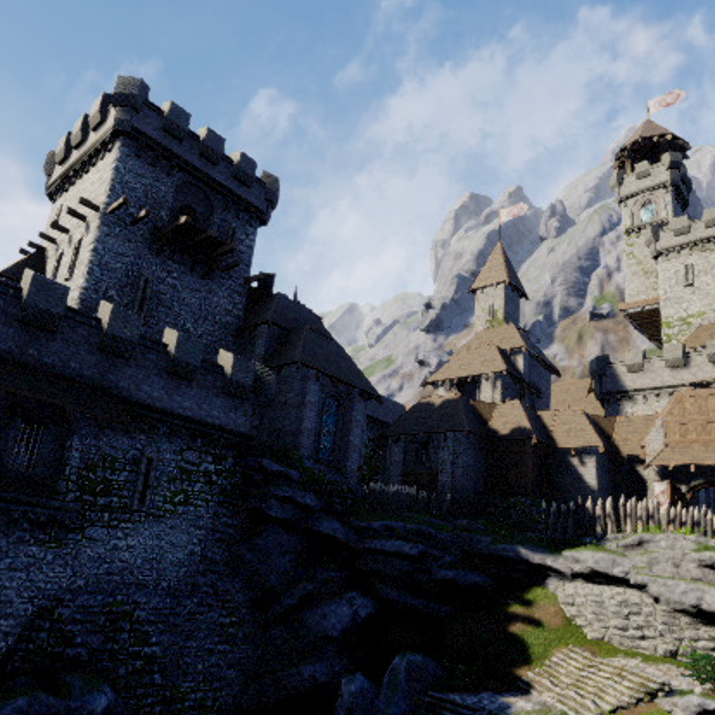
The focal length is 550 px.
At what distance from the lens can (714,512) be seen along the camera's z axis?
41.9 m

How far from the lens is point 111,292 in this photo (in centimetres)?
2804

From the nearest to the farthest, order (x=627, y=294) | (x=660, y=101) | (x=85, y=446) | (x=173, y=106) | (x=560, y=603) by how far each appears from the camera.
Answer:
(x=85, y=446) < (x=560, y=603) < (x=173, y=106) < (x=627, y=294) < (x=660, y=101)

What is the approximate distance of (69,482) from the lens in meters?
19.5

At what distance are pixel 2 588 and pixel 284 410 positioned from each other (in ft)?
49.5

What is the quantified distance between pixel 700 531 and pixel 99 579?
86.3ft

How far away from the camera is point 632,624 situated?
2407 centimetres

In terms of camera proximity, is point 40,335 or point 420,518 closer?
point 40,335

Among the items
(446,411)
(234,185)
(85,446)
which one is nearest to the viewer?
(85,446)

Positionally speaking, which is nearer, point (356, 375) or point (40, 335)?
point (40, 335)

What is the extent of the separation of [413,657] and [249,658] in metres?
7.26

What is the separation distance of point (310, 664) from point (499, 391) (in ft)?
82.4

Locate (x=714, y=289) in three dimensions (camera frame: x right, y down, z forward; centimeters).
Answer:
(3280, -606, 5423)

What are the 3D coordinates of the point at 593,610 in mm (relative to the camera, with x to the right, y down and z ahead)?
(10519, 11470, 25010)

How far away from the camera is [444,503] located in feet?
106

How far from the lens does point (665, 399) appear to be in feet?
160

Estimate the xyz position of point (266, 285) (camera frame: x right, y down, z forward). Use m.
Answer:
(-6.26, -4.72, 37.42)

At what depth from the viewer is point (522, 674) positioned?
916 inches

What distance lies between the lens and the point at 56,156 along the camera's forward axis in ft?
115

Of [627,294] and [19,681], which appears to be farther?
[627,294]

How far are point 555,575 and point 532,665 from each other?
4649 millimetres

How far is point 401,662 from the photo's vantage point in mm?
21578

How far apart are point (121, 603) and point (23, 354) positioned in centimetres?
1000
